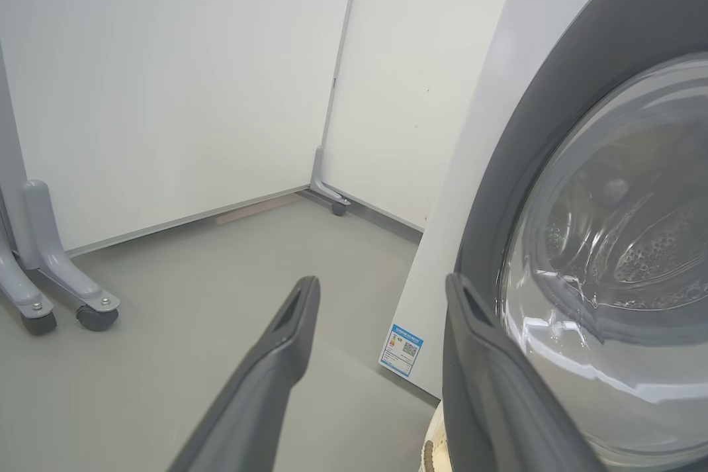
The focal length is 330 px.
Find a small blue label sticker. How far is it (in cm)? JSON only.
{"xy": [403, 349], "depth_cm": 60.2}
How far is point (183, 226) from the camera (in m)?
0.950
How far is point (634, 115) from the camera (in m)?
0.349
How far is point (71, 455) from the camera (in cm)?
41.5
